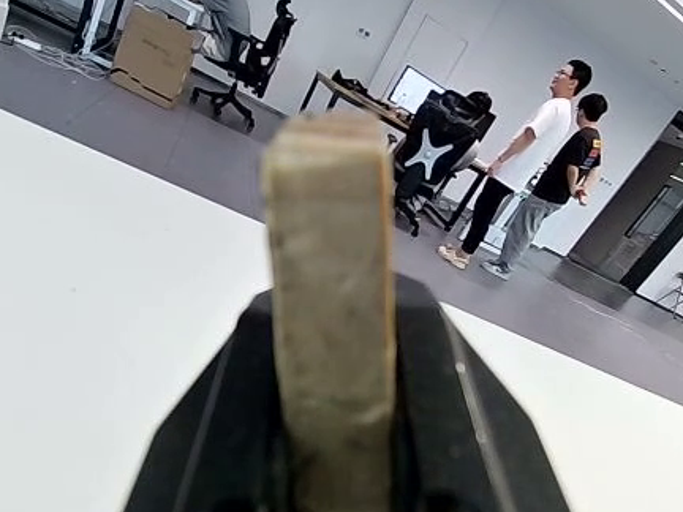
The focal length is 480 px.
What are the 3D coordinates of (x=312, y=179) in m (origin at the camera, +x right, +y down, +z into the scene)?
(-0.003, -0.009, 0.057)

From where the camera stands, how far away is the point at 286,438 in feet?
0.20

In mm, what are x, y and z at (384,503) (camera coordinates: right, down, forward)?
(6, 33, 63)

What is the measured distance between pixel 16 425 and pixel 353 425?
19.1 cm

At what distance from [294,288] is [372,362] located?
0.01 meters

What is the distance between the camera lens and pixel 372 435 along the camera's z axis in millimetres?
61

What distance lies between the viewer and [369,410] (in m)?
0.06

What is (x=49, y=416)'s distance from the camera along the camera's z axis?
199 millimetres

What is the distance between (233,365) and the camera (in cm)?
6.5

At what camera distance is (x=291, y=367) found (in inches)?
2.34

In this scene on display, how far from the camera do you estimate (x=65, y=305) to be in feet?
0.87

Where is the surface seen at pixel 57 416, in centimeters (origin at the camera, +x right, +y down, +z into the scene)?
(-12.5, 7.1, 20.1)

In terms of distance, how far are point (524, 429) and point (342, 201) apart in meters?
0.04

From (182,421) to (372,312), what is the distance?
1.09 inches

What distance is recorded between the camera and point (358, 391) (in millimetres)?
60

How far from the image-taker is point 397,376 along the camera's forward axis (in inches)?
2.50
